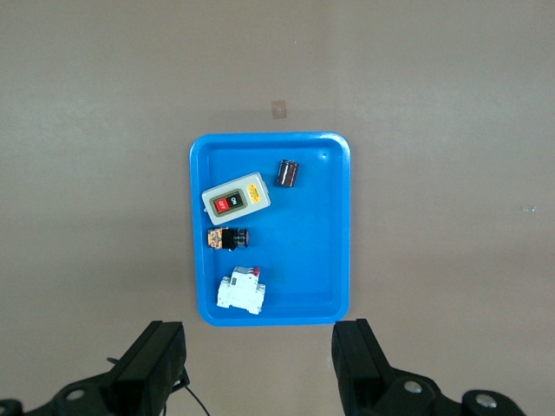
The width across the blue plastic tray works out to 26.1cm.
